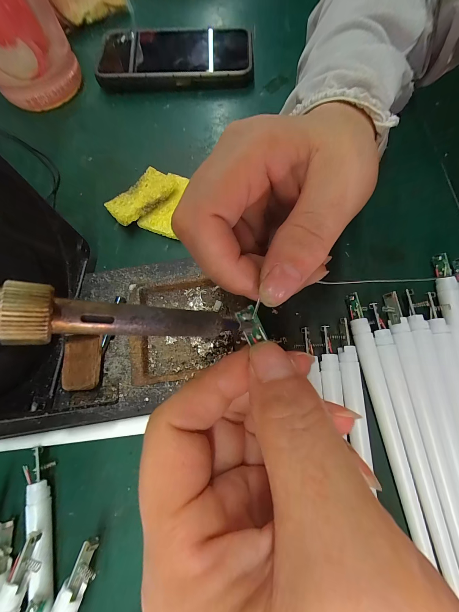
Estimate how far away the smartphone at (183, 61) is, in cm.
25.5
